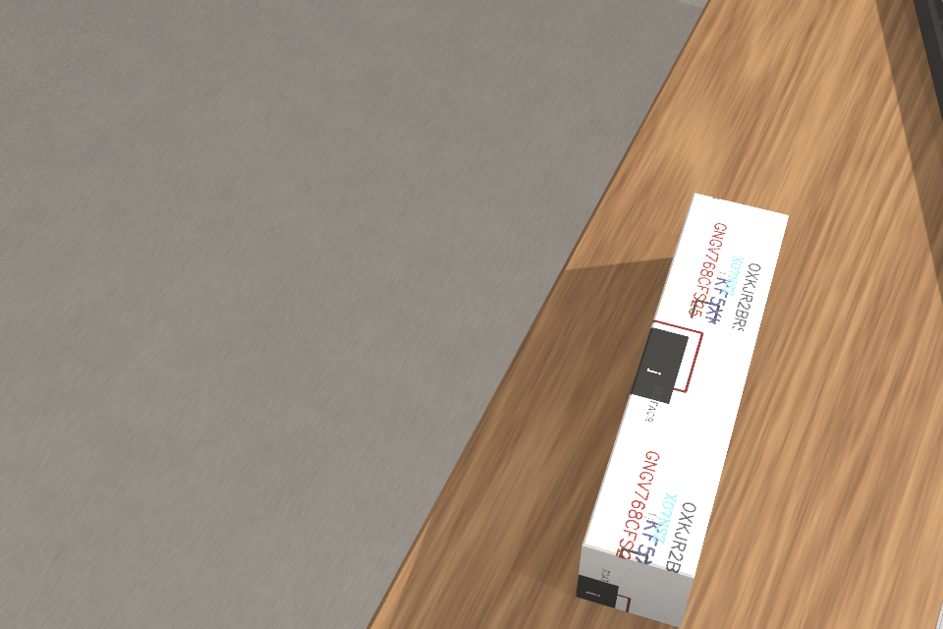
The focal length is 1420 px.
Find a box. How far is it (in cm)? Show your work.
Pixel: (681, 413)
Edge pixels: (629, 393), (734, 421)
Apparent span = √((734 − 629)² + (421 − 393)²) = 109 px
Actual span ≈ 4.0 cm
Depth = focal length × actual span ÷ apparent span = 1420 × 4.0 ÷ 109 = 52.1 cm
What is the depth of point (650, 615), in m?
0.530
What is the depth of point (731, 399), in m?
0.538
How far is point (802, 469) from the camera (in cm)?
57.0
